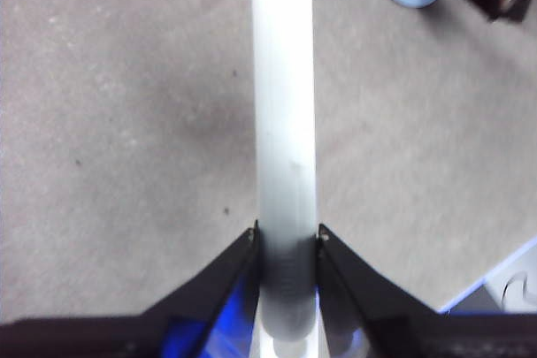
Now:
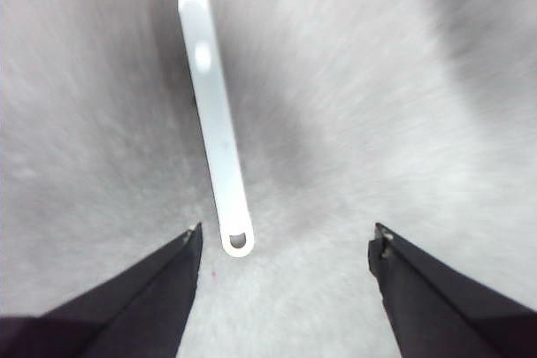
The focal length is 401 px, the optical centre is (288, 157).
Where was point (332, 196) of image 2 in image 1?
[354, 118]
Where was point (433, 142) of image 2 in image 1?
[429, 61]
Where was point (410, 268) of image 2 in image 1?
on the gripper
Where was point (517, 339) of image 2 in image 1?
on the gripper
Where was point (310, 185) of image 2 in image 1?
[334, 113]
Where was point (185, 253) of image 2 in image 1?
on the gripper
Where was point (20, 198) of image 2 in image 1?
[130, 159]
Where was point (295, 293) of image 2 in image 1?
[340, 193]
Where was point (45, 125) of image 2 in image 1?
[136, 108]
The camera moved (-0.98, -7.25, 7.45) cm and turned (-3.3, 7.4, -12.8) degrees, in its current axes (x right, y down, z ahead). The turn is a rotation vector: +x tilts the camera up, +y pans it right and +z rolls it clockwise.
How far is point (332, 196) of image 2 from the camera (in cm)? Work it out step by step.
Match in image 1: (354, 118)
Lens distortion: small
Corrected for the turn = (354, 118) rotated by (3.3, -7.4, 12.8) degrees = (312, 105)
Disparity in y = 105 − 196 = -91 px
Pixels from centre = 105 − 157 = -52 px
Depth = (focal length × move down − pixels from centre × move ahead) ÷ disparity = (401 × (-7.25) − (-52) × 7.45) ÷ (-91) = (-2907.25 − (-387.4)) ÷ (-91) = -2519.85 ÷ (-91) = 27.7 cm
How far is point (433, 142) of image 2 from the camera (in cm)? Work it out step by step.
Match in image 1: (429, 61)
Lens distortion: small
Corrected for the turn = (429, 61) rotated by (3.3, -7.4, 12.8) degrees = (394, 68)
Disparity in y = 68 − 142 = -74 px
Pixels from centre = 68 − 157 = -89 px
Depth = (focal length × move down − pixels from centre × move ahead) ÷ disparity = (401 × (-7.25) − (-89) × 7.45) ÷ (-74) = (-2907.25 − (-663.05)) ÷ (-74) = -2244.2 ÷ (-74) = 30.3 cm
